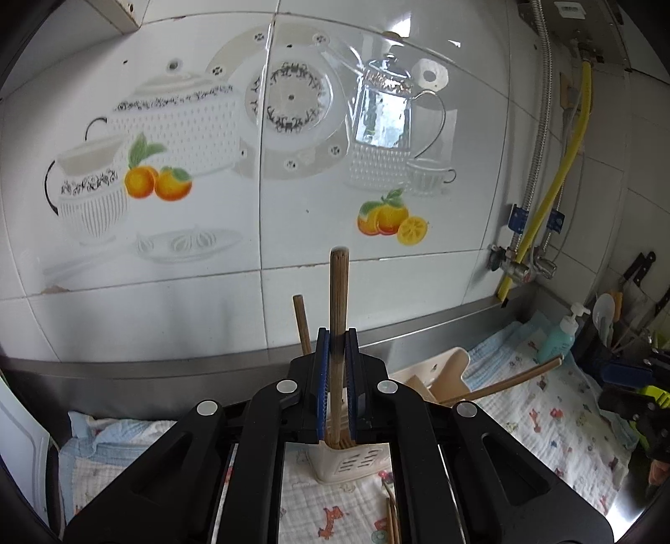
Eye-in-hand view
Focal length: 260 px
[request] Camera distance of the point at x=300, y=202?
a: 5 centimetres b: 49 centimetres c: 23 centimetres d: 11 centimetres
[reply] c
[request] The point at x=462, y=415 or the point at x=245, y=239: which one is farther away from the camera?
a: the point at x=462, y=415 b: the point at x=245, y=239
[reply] b
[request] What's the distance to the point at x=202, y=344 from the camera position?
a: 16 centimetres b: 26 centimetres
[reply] b
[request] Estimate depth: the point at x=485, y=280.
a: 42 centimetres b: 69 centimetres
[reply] a
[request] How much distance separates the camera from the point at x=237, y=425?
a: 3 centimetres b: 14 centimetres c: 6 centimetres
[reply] c
